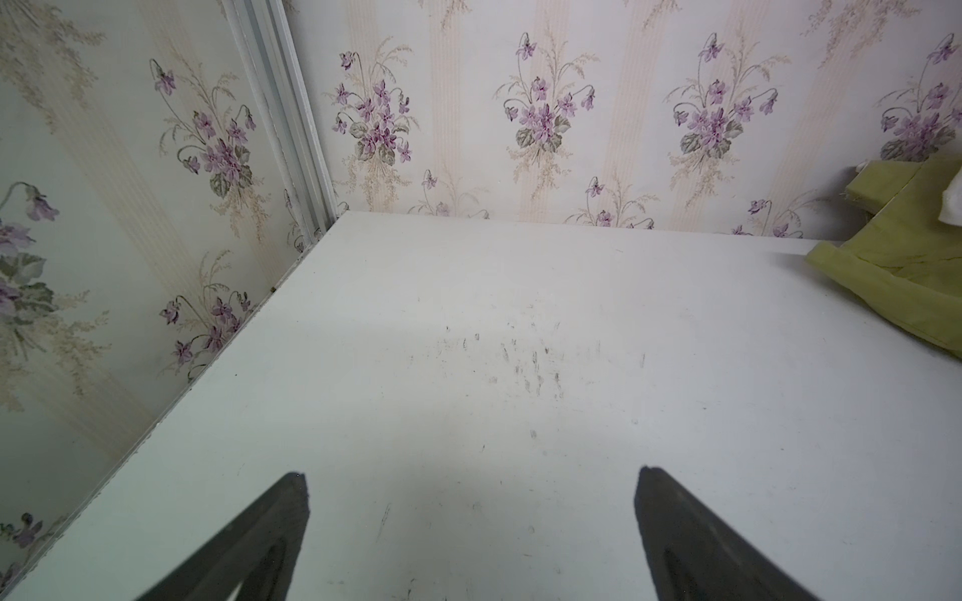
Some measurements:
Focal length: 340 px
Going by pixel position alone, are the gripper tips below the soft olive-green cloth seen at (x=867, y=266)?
yes
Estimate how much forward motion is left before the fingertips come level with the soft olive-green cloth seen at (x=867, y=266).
approximately 0.233 m
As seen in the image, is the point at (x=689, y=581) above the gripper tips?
no
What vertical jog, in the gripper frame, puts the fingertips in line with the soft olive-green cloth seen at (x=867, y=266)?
0.032 m down
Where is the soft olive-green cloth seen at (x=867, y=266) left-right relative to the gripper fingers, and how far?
0.378 m to the right
